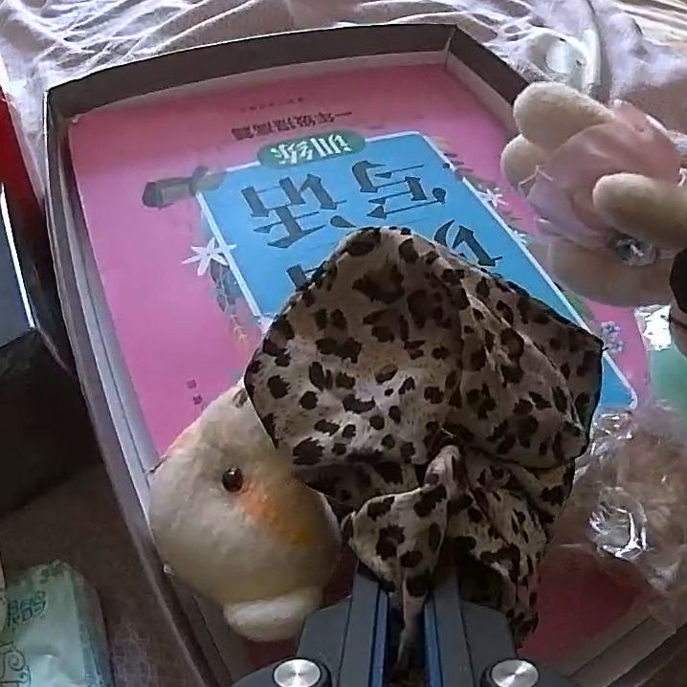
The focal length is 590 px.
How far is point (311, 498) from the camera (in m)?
0.124
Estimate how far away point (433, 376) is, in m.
0.118
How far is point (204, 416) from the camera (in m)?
0.134
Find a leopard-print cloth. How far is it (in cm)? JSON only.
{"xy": [416, 388], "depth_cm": 11.6}
